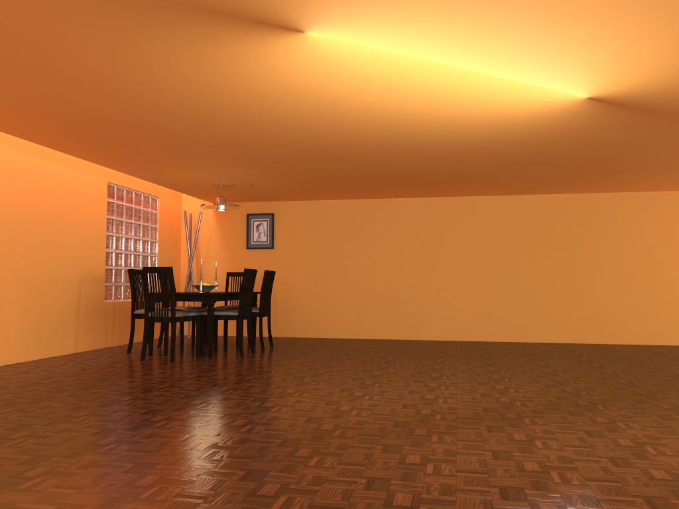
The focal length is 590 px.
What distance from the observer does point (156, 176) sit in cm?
580

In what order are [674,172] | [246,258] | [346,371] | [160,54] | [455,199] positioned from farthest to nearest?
1. [246,258]
2. [455,199]
3. [674,172]
4. [346,371]
5. [160,54]

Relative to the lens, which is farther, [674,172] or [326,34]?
[674,172]

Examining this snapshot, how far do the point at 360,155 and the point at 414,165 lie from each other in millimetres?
628

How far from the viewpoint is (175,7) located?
7.46ft

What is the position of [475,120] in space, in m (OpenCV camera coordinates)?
(0.88, -0.87, 3.81)

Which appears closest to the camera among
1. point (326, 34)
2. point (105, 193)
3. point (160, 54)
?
point (326, 34)

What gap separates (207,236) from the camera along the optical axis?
7642 millimetres

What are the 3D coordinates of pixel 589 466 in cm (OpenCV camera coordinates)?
(89, 76, 210)

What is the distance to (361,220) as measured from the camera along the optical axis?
7249mm

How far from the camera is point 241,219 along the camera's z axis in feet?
24.8

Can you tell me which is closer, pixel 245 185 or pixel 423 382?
pixel 423 382

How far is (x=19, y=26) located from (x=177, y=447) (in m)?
1.85

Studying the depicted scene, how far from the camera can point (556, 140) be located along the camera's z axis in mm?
4323

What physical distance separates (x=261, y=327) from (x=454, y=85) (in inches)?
138

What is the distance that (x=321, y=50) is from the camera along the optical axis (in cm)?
268

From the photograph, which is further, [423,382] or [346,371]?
[346,371]

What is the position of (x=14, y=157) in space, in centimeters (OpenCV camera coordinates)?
(-266, -80, 482)

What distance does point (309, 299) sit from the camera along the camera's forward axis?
7324 mm

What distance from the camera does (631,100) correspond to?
3.38 meters

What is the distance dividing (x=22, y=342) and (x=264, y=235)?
3226 millimetres

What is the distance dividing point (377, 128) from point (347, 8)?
68.6 inches

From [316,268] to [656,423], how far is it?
4928 millimetres
